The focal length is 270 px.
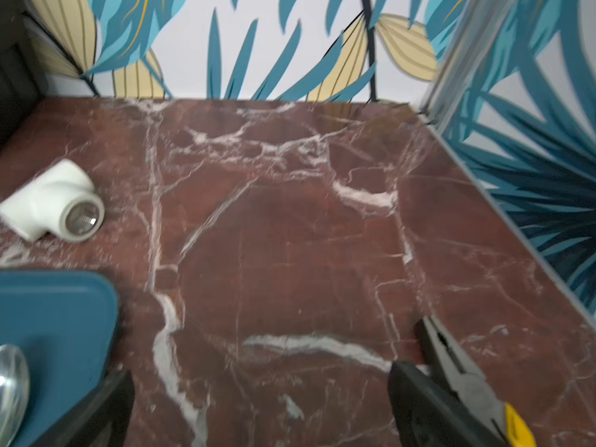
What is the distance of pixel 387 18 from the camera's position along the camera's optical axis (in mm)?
386

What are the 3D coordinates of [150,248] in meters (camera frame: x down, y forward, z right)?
(0.019, 0.207, -0.122)

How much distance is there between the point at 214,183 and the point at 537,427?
282 millimetres

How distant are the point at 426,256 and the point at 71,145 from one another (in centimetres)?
38.1

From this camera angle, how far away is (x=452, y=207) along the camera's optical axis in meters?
0.295

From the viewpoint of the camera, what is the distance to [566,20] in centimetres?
31.3

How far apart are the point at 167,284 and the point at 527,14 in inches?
18.71

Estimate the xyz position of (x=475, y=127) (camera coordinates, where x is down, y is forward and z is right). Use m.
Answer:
(-0.127, 0.422, 0.246)

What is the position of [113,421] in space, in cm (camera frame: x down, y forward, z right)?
(5.7, 7.7, -5.7)

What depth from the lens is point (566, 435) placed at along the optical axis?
7.02 inches

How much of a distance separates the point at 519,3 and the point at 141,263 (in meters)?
0.497

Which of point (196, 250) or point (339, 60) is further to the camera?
point (339, 60)

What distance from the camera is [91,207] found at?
0.198 metres

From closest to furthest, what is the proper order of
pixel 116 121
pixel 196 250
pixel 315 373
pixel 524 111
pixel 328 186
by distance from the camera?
pixel 315 373
pixel 196 250
pixel 328 186
pixel 116 121
pixel 524 111

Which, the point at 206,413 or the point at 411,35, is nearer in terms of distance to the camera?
the point at 206,413

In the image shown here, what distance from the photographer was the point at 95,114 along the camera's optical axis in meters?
0.315

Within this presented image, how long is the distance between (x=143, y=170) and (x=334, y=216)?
7.88 inches

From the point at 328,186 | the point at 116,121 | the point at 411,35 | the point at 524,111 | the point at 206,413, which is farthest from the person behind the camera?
the point at 411,35

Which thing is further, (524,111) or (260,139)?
(524,111)

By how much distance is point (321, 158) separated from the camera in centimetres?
31.9

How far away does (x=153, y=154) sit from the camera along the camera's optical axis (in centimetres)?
28.3

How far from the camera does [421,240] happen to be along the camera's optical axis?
0.260m

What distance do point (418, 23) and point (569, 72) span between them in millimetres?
179
